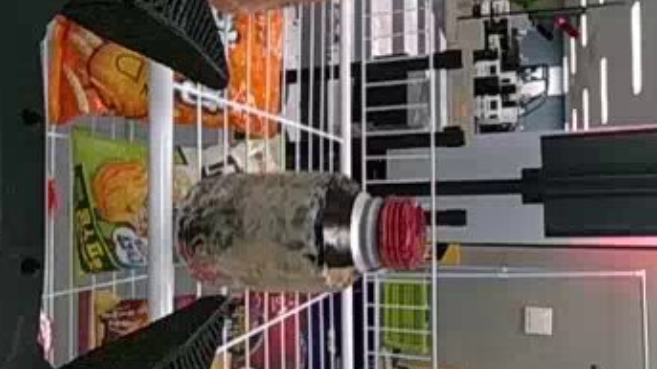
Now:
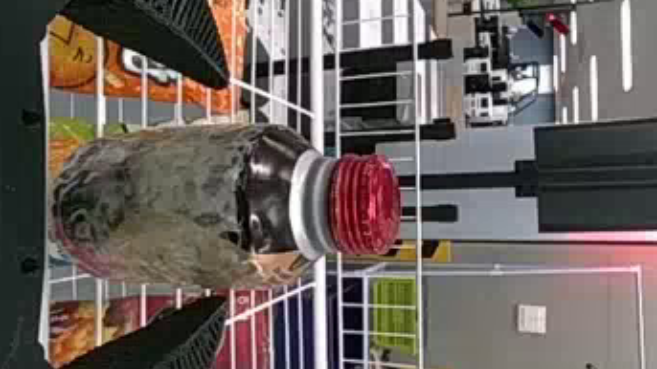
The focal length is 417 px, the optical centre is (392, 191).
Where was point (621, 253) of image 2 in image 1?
[622, 256]
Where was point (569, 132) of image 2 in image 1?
[576, 141]
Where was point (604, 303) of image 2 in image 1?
[609, 305]
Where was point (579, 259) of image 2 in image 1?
[585, 262]
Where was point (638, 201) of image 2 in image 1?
[641, 208]
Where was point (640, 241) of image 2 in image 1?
[641, 246]
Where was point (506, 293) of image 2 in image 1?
[514, 295]
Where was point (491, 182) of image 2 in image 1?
[499, 189]
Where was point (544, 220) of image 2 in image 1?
[550, 226]
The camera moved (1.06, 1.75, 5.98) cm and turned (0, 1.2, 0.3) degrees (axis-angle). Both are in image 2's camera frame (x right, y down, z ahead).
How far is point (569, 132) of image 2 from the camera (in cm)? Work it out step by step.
Match in image 1: (576, 141)
Lens distortion: small
With the camera's turn undone = (576, 141) rotated by (0, -1.2, -0.3) degrees = (565, 141)
Shift in y = 141 − 132 = 9 px, too small to triangulate
Depth ≈ 126.1 cm
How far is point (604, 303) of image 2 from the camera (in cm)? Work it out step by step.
Match in image 1: (609, 305)
Lens distortion: small
With the camera's turn undone = (609, 305) rotated by (0, -1.2, -0.3) degrees = (599, 303)
Shift in x = 599 − 604 = -5 px, too small to triangulate
Depth ≈ 177.8 cm
